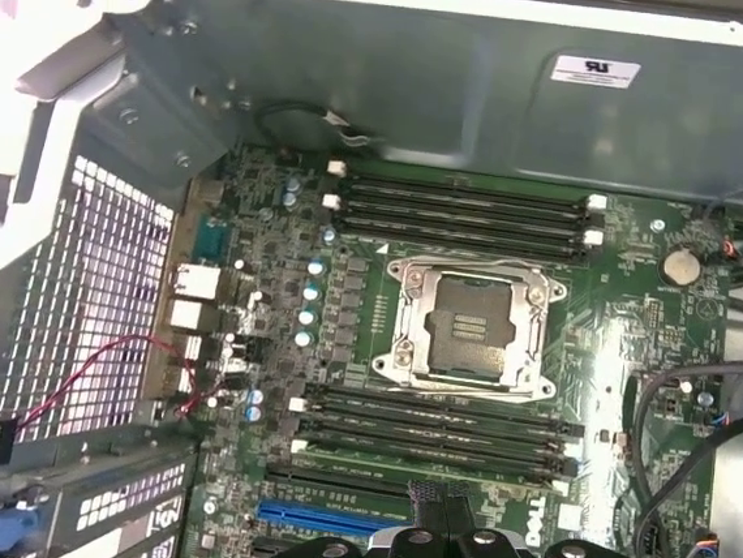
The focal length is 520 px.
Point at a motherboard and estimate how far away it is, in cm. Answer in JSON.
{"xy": [389, 325], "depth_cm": 29.5}
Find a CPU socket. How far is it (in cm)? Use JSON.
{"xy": [471, 327], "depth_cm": 29.1}
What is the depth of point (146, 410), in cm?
26.6
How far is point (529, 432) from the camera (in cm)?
28.2
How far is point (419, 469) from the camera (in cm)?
28.4
